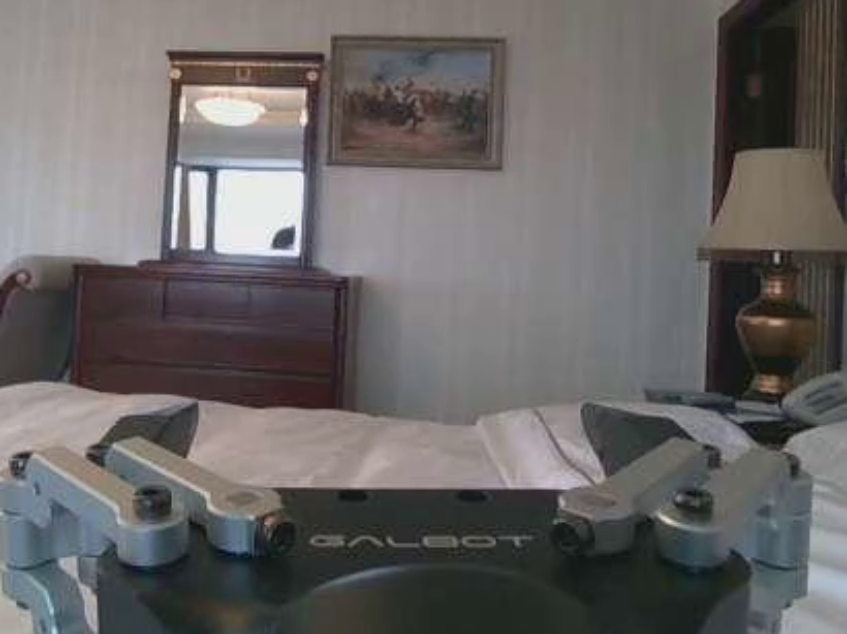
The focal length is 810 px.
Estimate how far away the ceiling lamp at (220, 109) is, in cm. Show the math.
Physical size ≈ 31.8 cm
Opposite edges: (194, 105), (262, 116)
Size in pixels = √((262 - 194)² + (116 - 105)²) = 69 px
Depth = focal length · physical size / size in pixels = 810 · 31.8 / 69 = 373.3 cm
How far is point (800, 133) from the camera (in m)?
2.63
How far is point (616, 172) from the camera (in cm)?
356.0
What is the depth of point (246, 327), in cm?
323.2
